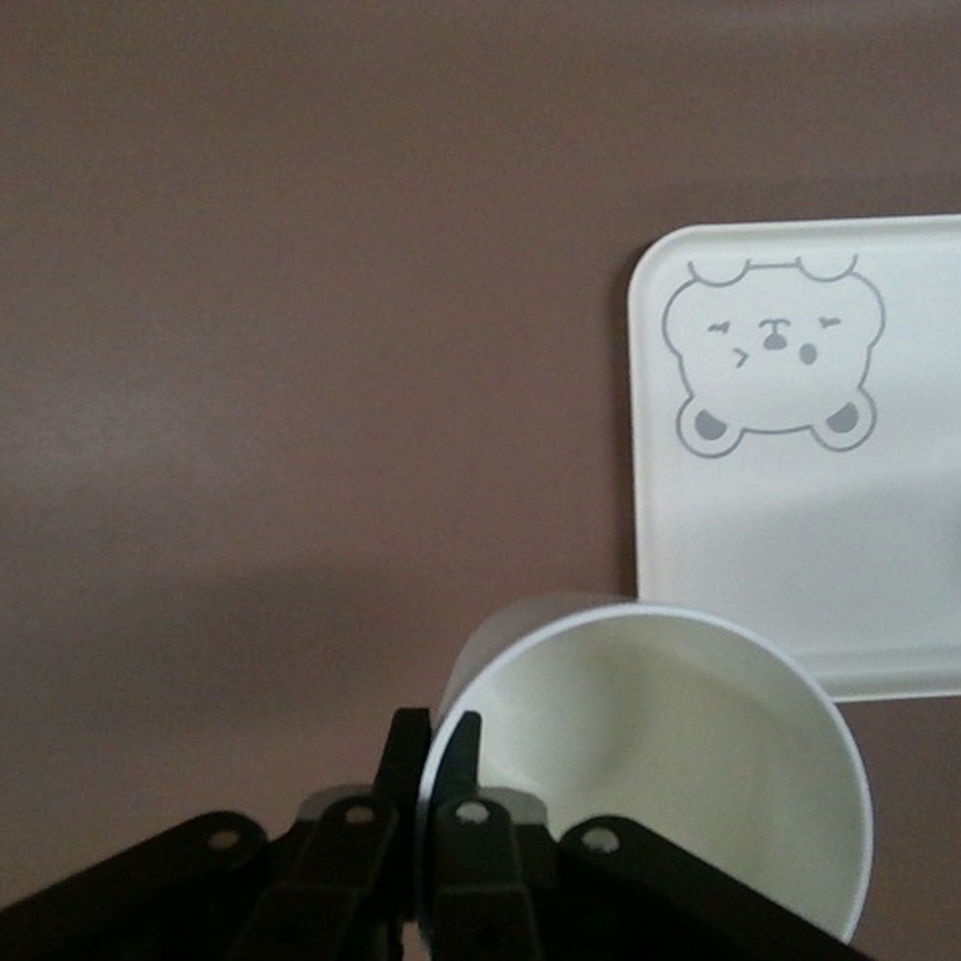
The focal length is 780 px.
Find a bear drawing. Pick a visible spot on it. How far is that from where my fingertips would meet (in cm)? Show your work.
Where the fingertips would meet: pixel (434, 782), depth ≈ 16.4 cm
Bear drawing: pixel (771, 341), depth ≈ 35.6 cm
Ahead = object depth - fingertip depth = 35.6 - 16.4 = 19.2 cm
Right of the fingertips ≈ 14.3 cm
Down from the fingertips ≈ -13.0 cm
Straight-line distance = sqrt(ahead^2 + right^2 + down^2) = sqrt(19.2^2 + 14.3^2 + (-13.0)^2) = 27.2 cm
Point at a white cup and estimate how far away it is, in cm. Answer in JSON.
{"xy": [657, 715], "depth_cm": 20.5}
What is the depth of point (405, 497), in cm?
36.4
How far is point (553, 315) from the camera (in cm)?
35.7
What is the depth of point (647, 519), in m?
0.361
